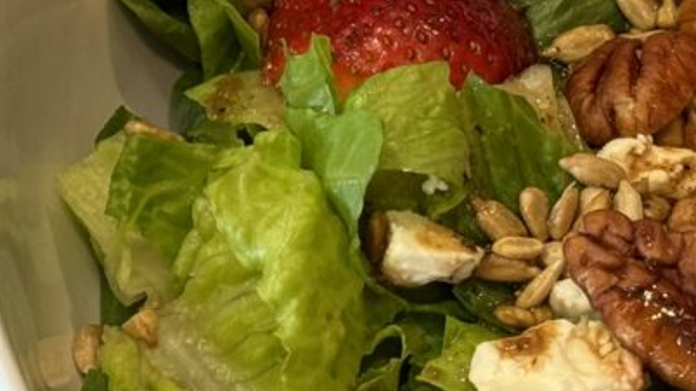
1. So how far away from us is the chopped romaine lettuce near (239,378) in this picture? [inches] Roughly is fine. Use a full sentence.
The depth of the chopped romaine lettuce near (239,378) is 15 in.
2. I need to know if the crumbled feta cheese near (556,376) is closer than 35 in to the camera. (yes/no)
Yes
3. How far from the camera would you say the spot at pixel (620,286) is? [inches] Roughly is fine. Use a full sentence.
The depth of the spot at pixel (620,286) is 15 in.
